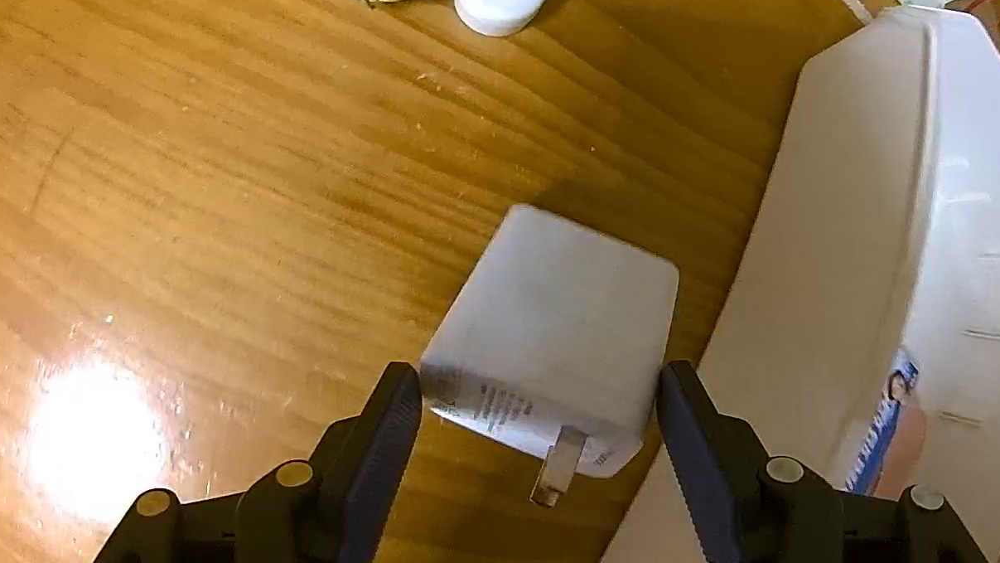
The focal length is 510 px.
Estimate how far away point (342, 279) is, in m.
0.152
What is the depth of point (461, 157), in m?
0.163
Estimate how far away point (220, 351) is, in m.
0.139
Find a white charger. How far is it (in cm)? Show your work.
Pixel: (544, 355)
Edge pixels: (457, 296), (651, 410)
Apparent size = √((651 − 457)² + (410 − 296)²) = 225 px
Real size ≈ 5.3 cm
Distance = focal length × real size ÷ apparent size = 510 × 5.3 ÷ 225 = 12.0 cm
